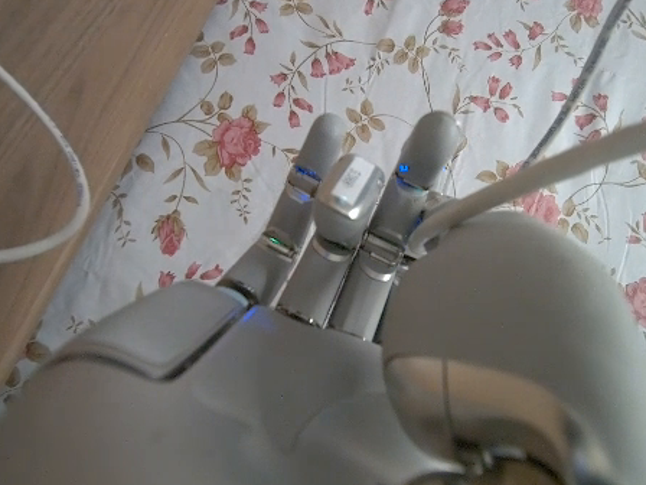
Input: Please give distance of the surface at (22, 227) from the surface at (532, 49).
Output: Just about 59.2 cm.
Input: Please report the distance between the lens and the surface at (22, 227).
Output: Depth: 30.3 cm.
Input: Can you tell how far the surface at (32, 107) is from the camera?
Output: Its depth is about 27.2 cm.
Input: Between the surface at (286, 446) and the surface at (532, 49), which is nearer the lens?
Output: The nearer one is the surface at (286, 446).
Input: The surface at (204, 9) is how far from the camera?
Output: 40.8 cm from the camera.
